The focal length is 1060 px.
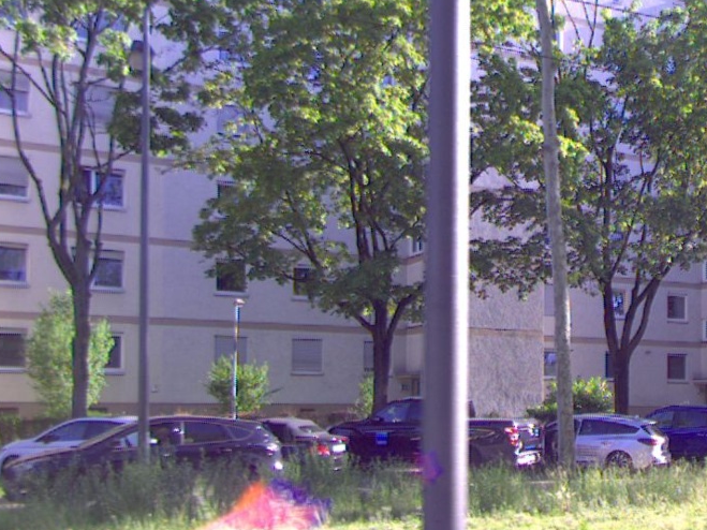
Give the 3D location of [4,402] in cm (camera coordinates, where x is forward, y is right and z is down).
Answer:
(3814, -1129, 454)

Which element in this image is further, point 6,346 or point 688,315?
point 688,315

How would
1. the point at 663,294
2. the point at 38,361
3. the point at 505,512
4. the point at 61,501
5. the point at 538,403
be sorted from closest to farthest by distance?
the point at 505,512
the point at 61,501
the point at 38,361
the point at 538,403
the point at 663,294

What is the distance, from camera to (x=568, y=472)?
16.0 meters

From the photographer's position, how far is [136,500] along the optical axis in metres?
12.3

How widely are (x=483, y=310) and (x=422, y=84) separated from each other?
39786 millimetres

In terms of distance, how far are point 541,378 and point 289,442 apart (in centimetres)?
3206

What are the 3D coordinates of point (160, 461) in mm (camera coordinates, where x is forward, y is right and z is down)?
(13798, -2338, 2378)

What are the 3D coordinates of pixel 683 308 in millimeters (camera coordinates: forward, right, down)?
(48354, 15563, 1846)

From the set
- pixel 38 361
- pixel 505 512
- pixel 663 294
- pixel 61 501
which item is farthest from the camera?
pixel 663 294

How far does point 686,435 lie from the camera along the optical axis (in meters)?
26.9

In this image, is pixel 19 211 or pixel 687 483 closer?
pixel 687 483

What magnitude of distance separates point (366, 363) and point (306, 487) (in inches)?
945

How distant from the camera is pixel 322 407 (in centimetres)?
3554

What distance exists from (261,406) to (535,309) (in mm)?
11640

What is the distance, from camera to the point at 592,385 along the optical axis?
3956 centimetres

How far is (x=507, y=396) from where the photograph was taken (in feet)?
140

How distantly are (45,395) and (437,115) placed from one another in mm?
34149

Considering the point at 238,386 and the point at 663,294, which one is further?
the point at 663,294

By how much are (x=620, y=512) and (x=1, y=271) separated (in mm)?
30470

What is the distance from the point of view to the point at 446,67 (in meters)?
3.17

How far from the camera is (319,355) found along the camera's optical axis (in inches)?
1652

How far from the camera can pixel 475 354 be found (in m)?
42.2
